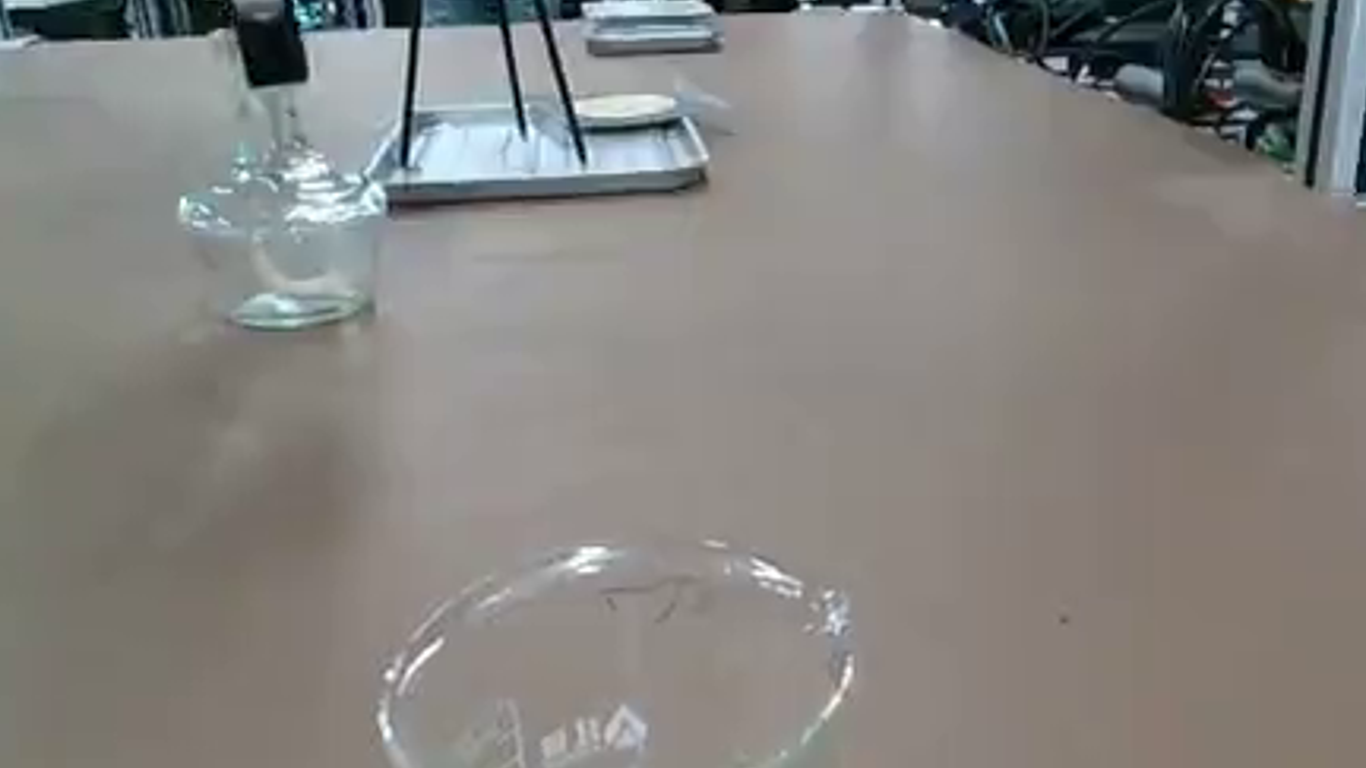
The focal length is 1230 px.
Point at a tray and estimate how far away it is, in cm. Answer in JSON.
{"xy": [504, 165], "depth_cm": 74.1}
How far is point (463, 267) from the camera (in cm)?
57.0
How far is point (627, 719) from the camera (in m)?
0.193
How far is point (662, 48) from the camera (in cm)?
132.0
